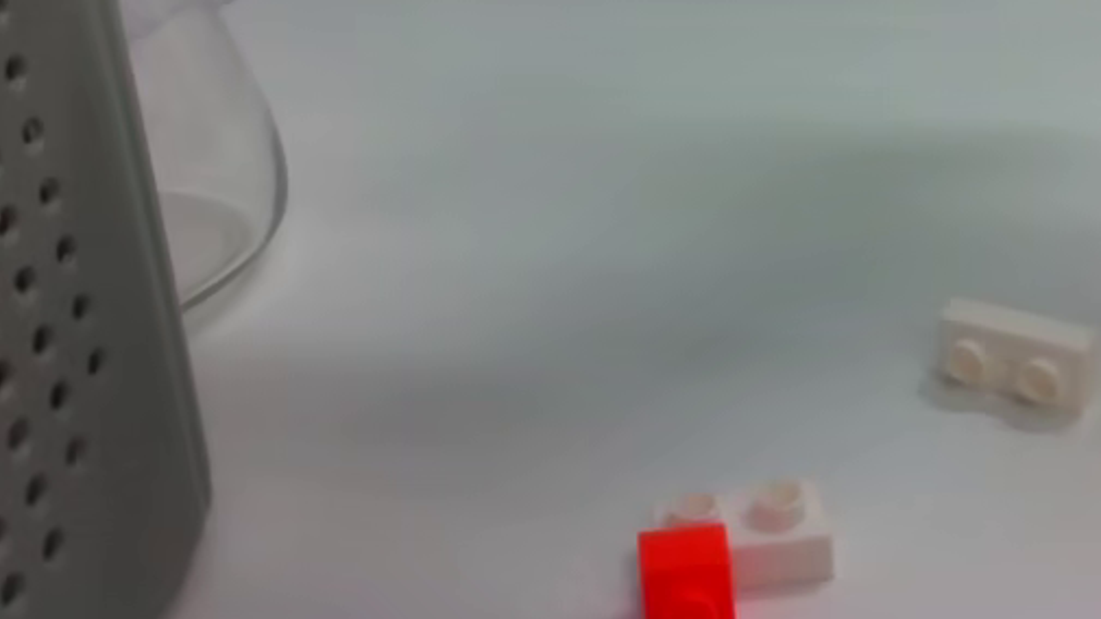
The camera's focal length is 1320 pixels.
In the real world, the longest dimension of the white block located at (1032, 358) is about 0.03 m.
